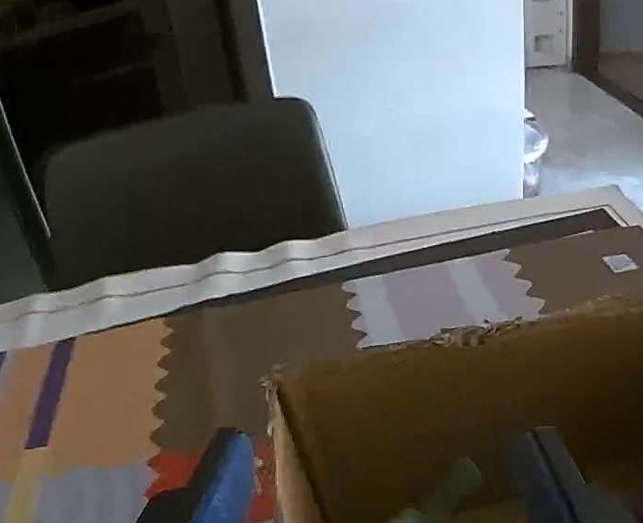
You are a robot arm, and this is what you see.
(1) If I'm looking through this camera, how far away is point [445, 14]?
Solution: The distance between the lens and point [445, 14] is 1194 mm.
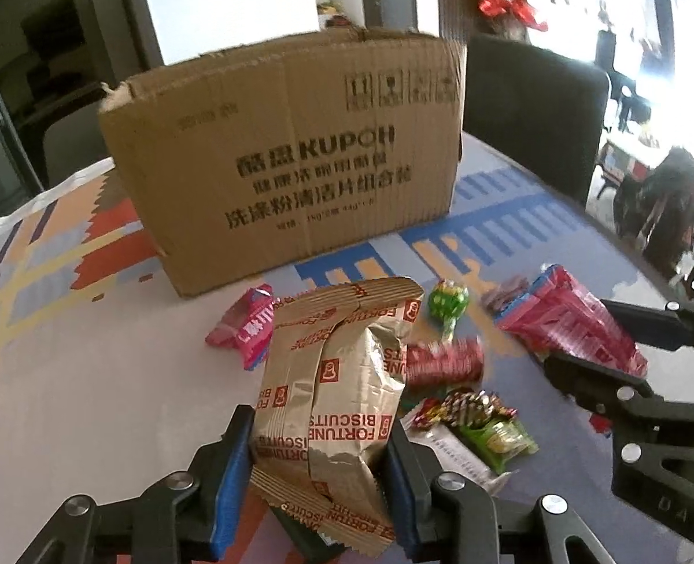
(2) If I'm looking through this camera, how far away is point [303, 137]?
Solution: The distance between the lens and point [303, 137] is 197 mm.
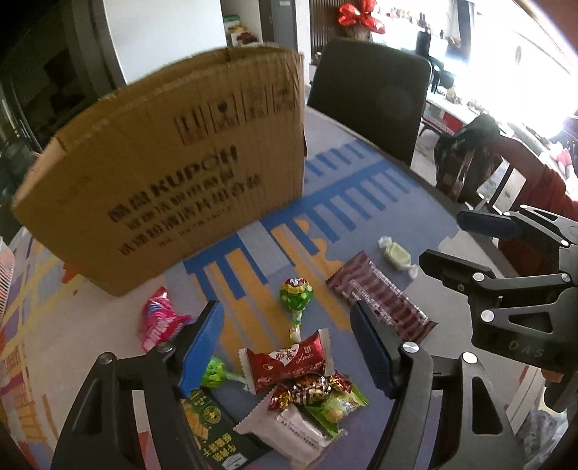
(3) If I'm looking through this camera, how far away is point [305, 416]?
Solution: The distance between the lens and point [305, 416] is 114 mm.
